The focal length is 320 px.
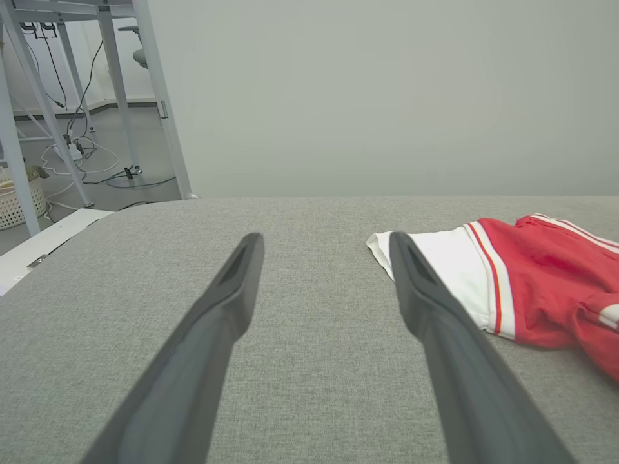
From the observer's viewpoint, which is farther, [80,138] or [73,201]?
[80,138]

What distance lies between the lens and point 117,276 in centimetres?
31.9

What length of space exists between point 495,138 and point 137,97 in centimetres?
296.7

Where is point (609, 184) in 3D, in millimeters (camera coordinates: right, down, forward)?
(651, -103, 649)

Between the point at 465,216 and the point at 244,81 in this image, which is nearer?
the point at 465,216

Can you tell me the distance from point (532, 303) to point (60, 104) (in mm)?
2946

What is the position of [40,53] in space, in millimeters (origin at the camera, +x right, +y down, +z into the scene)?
(-1825, -1211, 2030)

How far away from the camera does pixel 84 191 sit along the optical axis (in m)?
1.218

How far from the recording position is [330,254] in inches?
12.89

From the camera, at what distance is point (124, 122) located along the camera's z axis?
4.581 ft

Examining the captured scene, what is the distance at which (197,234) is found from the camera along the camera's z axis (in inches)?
14.74

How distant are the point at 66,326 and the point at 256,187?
499 mm

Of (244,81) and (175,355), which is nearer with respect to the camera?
(175,355)

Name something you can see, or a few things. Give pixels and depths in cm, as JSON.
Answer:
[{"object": "garment", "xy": [558, 284], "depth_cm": 24.2}, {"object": "basket", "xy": [1, 200], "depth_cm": 104.4}]

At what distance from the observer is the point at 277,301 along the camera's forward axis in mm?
275

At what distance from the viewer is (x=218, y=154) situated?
686 mm

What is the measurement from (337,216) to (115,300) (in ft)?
0.833

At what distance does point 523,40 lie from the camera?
518 millimetres
